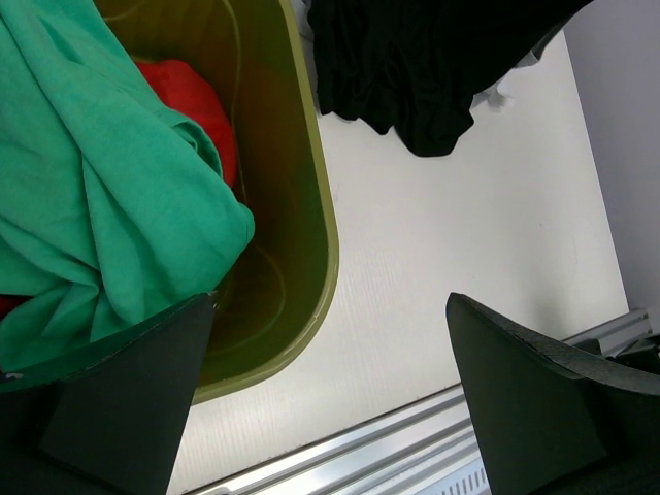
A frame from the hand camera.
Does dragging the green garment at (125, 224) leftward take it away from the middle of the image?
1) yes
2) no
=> 1)
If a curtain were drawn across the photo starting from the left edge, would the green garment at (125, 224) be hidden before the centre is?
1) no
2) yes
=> 2)
